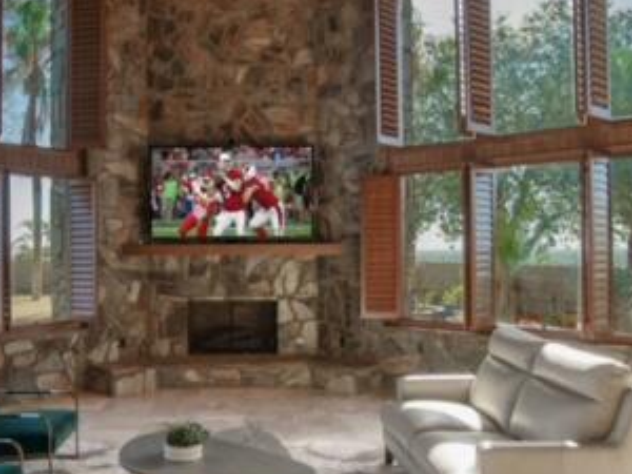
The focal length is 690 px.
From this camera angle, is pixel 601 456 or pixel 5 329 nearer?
pixel 601 456

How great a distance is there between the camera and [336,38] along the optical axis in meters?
7.21

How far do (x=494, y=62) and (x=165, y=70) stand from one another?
10.6 ft

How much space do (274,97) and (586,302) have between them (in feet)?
11.8

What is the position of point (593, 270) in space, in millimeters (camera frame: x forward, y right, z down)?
(5617, 2113, 261)

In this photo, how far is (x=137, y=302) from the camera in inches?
275

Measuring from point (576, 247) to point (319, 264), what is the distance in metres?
2.53

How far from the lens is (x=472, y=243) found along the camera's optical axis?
627 cm

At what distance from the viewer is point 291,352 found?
7.23 metres

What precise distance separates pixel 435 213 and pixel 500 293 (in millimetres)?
956

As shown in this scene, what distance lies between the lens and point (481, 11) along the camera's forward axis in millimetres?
6211

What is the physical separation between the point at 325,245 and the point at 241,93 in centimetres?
183

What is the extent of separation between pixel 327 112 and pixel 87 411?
12.4 ft

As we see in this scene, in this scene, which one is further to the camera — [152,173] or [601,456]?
[152,173]

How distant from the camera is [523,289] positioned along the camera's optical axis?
6.19 m

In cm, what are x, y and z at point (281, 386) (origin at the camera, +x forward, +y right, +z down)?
(690, -37, 150)

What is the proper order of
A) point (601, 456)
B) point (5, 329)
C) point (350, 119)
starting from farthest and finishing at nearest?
1. point (350, 119)
2. point (5, 329)
3. point (601, 456)

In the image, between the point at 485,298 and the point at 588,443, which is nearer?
the point at 588,443

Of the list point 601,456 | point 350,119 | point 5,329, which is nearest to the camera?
point 601,456

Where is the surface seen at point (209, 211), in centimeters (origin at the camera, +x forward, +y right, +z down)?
(687, -109, -26)

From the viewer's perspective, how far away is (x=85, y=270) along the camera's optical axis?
21.3 feet

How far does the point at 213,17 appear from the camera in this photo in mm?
7198

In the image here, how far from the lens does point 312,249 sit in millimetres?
6916
